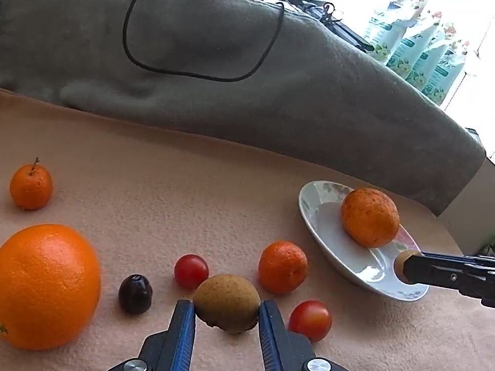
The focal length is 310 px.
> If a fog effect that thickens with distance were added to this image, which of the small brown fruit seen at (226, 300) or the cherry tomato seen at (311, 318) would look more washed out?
the cherry tomato
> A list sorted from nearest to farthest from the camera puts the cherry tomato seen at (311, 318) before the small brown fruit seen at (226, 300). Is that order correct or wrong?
wrong
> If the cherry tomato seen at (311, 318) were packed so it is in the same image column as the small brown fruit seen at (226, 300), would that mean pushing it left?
yes
